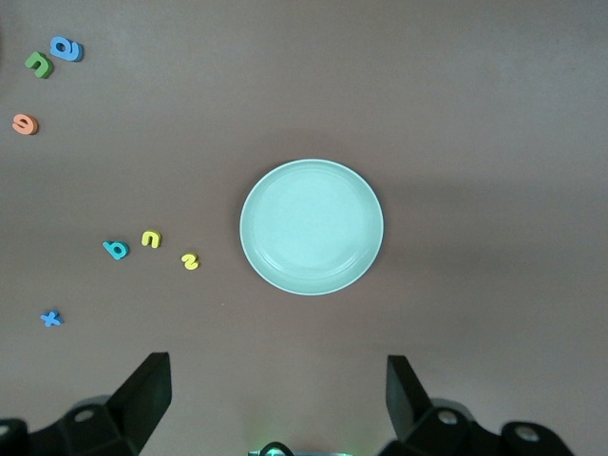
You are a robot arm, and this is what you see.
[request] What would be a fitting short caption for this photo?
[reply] Plate and colorful toy pieces
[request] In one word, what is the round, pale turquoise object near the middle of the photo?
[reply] Plate
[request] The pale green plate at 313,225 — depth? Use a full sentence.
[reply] The camera sees the pale green plate at 313,225 at a depth of 529 millimeters.
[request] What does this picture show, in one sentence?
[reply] A pale turquoise plate sits on a grayish-brown surface with small colorful letter-like pieces to its left and black gripper parts along the bottom edge.
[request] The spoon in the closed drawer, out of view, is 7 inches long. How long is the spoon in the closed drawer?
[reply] The spoon is 7 inches long.
